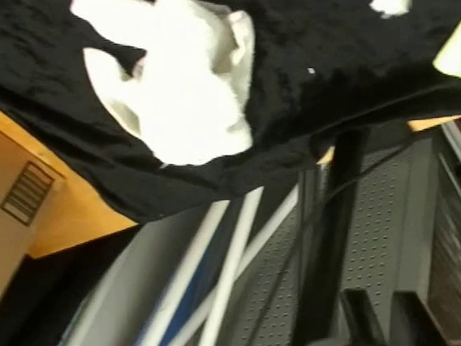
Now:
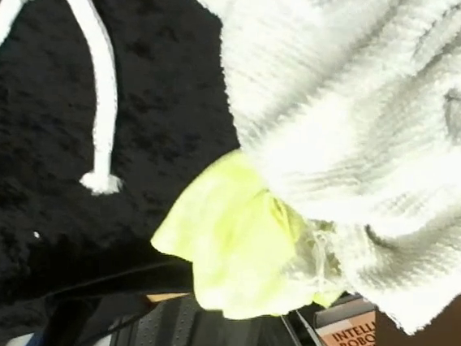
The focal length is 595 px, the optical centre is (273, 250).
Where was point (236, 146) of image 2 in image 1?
out of view
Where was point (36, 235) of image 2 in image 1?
[311, 72]
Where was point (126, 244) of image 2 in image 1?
[402, 70]
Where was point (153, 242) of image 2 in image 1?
[436, 63]
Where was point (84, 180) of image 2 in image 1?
[374, 3]
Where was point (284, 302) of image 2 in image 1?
out of view
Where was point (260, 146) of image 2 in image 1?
out of view
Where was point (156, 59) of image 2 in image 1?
out of view
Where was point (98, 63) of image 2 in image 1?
out of view
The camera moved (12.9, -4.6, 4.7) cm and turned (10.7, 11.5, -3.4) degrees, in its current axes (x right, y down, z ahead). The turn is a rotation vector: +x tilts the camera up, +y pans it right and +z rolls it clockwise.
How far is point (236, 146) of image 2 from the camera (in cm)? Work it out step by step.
Match in image 1: out of view, so can't triangulate
Estimated depth ≈ 41.0 cm
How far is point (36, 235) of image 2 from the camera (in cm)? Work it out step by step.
Match in image 1: (311, 72)
Lens distortion: small
Corrected for the turn = (311, 72) rotated by (-10.7, -11.5, 3.4) degrees = (199, 186)
Shift in x = 199 - 36 = 163 px
Pixels from centre = 199 - 273 = -74 px
Depth = (focal length · move right - pixels from centre · move ahead) / shift = (595 · 12.9 - (-74) · 4.7) / 163 = (7675.5 - (-347.8)) / 163 = 8023.3 / 163 = 49.2 cm
